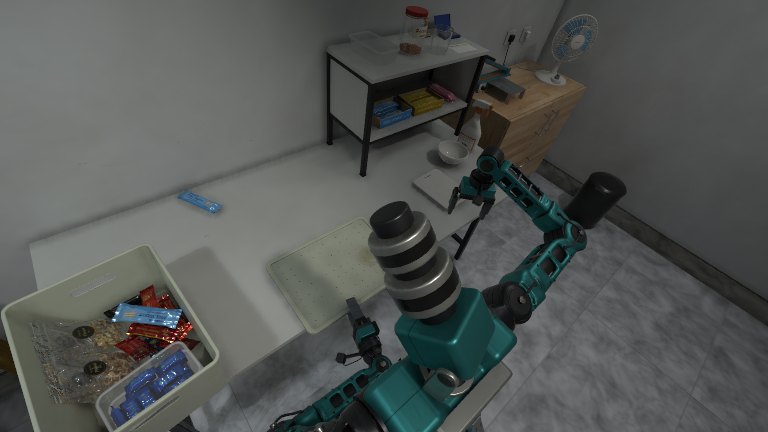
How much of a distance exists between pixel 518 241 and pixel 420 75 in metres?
1.307

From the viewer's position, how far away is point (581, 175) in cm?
257.2

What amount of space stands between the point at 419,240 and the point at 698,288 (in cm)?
278.4

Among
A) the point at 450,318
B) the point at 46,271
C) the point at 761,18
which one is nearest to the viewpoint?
the point at 450,318

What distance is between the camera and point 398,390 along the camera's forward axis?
51.7 centimetres

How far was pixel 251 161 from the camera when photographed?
54.57 inches

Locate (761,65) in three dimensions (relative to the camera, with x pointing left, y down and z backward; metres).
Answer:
(-1.929, -0.769, -1.658)

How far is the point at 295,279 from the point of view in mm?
1066

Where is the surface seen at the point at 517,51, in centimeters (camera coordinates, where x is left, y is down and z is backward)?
(-91.1, -112.2, -221.4)

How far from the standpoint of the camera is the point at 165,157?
3.748ft

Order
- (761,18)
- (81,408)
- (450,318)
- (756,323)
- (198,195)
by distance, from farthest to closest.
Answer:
(756,323)
(761,18)
(198,195)
(81,408)
(450,318)

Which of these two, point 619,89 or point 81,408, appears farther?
point 619,89

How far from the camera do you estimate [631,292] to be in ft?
6.882

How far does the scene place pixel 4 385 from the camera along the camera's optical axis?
1293mm

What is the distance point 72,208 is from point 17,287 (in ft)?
1.165

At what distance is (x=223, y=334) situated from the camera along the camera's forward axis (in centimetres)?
92.5

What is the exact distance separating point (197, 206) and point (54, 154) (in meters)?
0.402

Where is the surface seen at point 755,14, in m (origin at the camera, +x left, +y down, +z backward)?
(-1.841, -0.999, -1.608)

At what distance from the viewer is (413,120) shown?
4.800 ft

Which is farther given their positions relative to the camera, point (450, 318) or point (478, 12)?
point (478, 12)

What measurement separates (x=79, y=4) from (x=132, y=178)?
20.61 inches

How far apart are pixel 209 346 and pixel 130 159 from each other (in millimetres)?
725

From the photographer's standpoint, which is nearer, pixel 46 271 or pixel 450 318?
pixel 450 318
